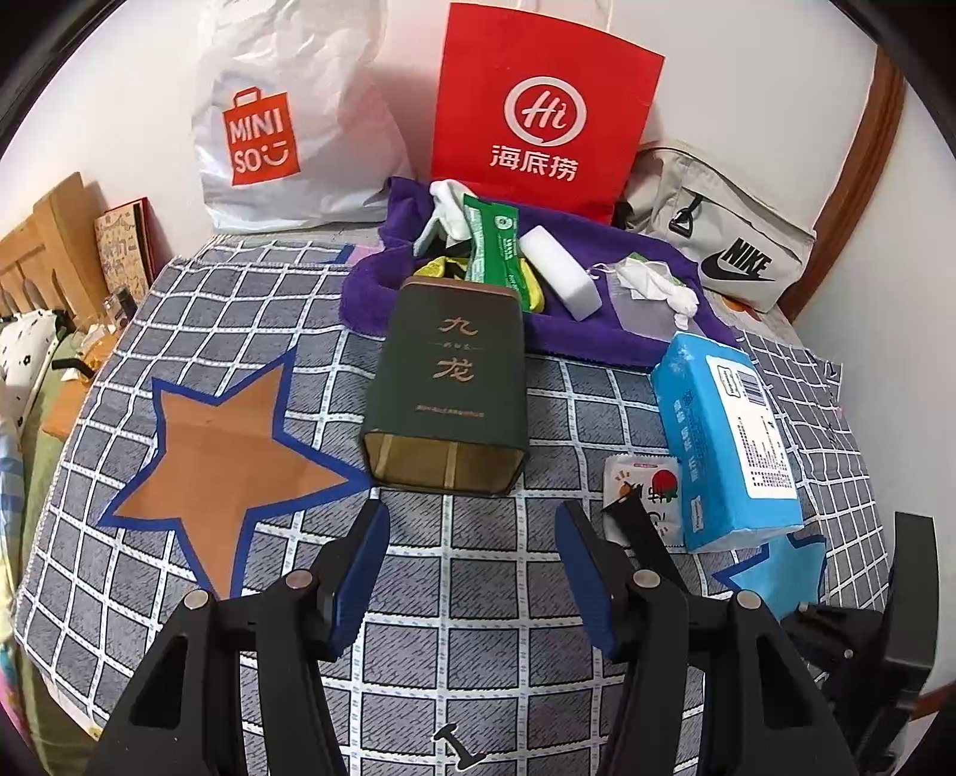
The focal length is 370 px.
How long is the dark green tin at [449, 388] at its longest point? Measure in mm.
Estimated 131 millimetres.
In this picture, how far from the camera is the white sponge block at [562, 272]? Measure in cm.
The camera is 28 centimetres from the white sponge block at [562, 272].
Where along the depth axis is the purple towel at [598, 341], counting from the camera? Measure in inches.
It's roughly 10 inches from the lens.
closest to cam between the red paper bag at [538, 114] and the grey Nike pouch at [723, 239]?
The red paper bag is closer.
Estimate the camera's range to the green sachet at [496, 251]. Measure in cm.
28 centimetres, roughly.
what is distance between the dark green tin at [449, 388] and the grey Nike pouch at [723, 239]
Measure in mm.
Estimated: 440 millimetres.
